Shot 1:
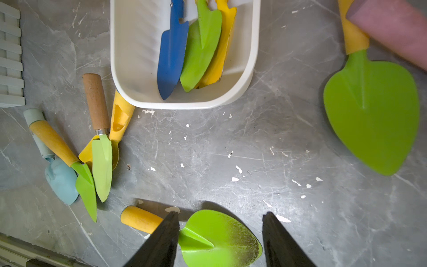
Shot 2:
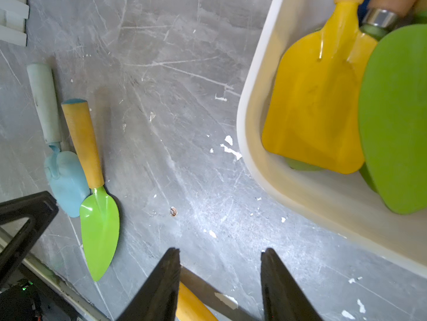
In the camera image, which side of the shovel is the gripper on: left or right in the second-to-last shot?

left

